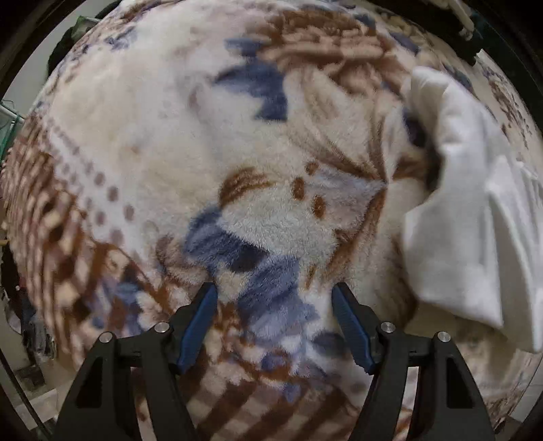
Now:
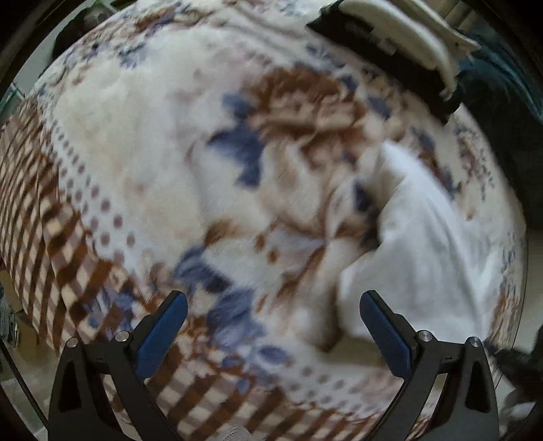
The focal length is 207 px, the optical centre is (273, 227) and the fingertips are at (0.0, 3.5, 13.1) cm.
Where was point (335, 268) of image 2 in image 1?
[401, 218]
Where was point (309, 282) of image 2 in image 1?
[367, 240]
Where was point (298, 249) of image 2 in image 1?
[349, 197]
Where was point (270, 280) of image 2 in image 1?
[317, 242]
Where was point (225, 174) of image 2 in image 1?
[239, 112]
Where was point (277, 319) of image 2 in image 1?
[330, 296]
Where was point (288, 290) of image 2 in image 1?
[342, 255]
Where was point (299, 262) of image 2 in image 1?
[353, 214]
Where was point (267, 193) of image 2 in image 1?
[298, 128]
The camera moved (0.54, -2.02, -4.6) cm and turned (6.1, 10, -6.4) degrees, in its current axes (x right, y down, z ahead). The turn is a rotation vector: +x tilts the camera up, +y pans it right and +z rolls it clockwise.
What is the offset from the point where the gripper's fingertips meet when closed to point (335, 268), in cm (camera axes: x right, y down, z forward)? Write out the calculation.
In image 1: (401, 218)
Lens distortion: too large to triangulate
Depth ≈ 15.9 cm
Right of the camera ≈ 4.9 cm
Down from the camera ≈ 3.3 cm
Offset = (right, down, depth) − fingertips = (4.9, 3.3, 15.9) − (0.0, 3.5, 13.1) = (4.9, -0.2, 2.8) cm
Between the fingers? no
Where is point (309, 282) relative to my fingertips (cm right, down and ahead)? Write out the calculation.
In image 1: (367, 240)
Lens distortion: too large to triangulate
Depth ≈ 15.3 cm
Right of the camera = (x − centre x) × depth / focal length = (309 − 273) × 15.3 / 207 = 2.7 cm
Down from the camera = (y − centre y) × depth / focal length = (282 − 227) × 15.3 / 207 = 4.1 cm
Offset = (right, down, depth) − fingertips = (2.7, 4.1, 15.3) − (0.0, 3.5, 13.1) = (2.7, 0.6, 2.2) cm
Between the fingers? no
